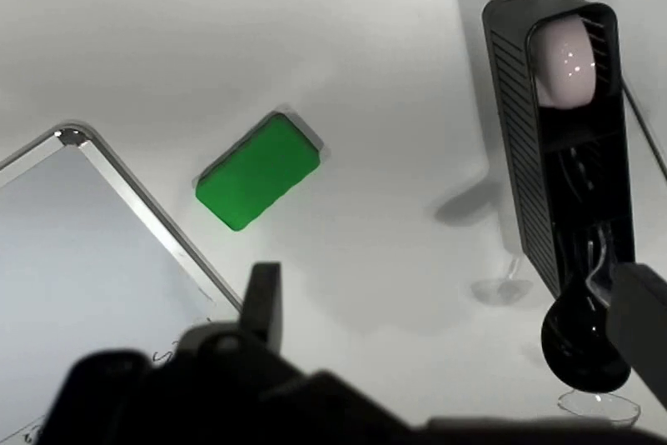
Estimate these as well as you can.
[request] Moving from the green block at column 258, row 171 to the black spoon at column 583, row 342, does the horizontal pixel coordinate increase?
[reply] yes
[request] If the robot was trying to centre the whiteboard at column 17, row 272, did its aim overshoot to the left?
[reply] no
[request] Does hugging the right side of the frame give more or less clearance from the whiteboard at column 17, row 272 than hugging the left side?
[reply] more
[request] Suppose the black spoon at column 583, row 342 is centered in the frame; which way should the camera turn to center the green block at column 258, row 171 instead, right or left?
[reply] left
